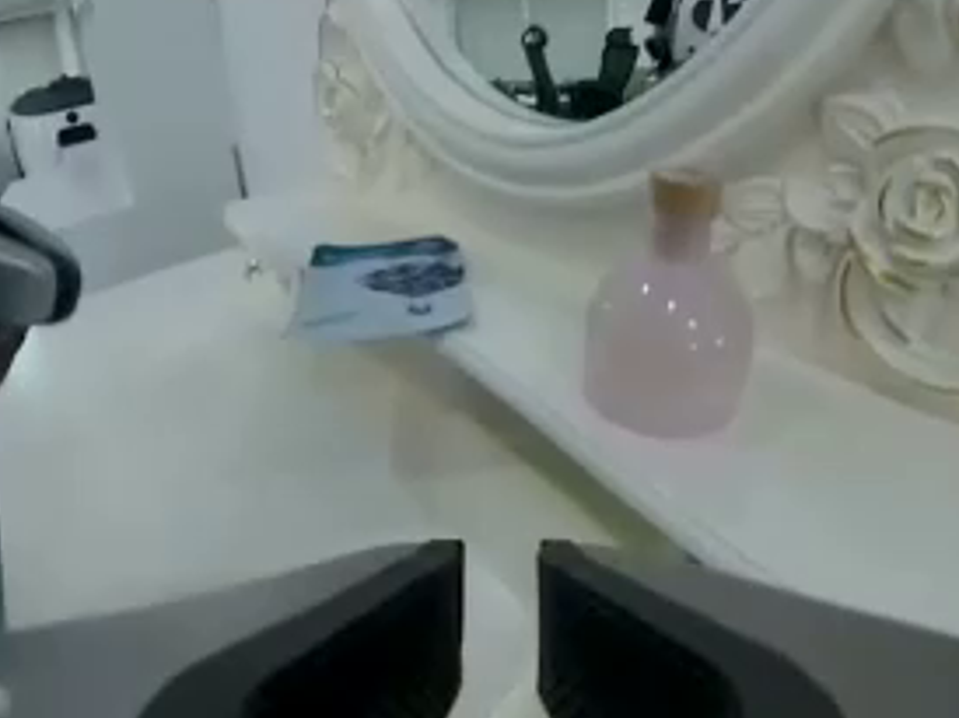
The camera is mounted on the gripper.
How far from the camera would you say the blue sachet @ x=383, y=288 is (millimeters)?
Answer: 347 millimeters
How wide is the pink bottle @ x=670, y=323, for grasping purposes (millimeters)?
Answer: 69 millimeters
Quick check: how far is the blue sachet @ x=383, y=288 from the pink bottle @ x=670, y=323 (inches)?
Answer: 7.9 inches
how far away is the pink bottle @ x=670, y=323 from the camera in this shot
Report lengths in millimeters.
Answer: 210 millimeters
